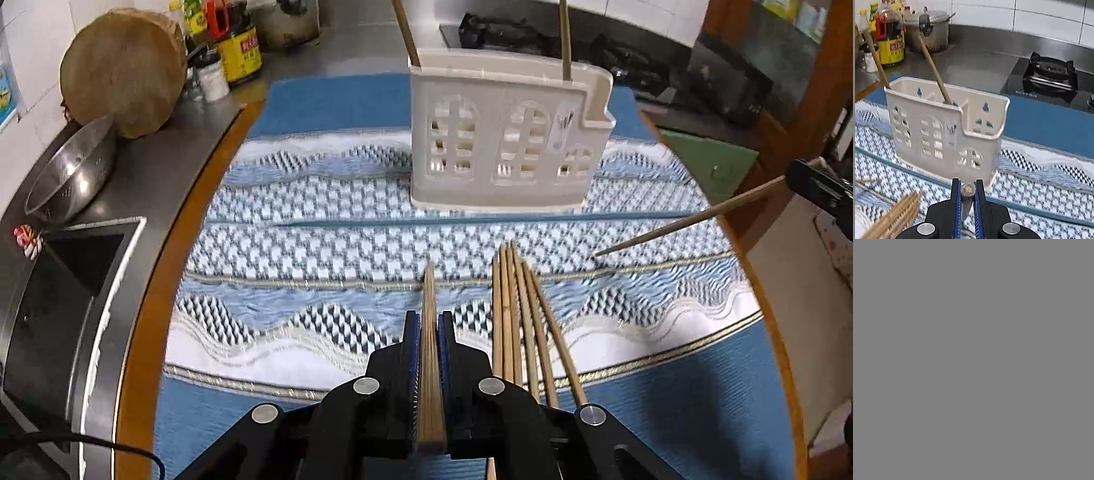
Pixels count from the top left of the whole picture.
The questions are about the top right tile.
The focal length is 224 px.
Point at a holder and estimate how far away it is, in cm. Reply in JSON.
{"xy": [943, 130], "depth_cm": 31.7}
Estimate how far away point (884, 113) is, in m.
0.546
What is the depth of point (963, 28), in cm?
105.2
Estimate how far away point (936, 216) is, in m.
0.090
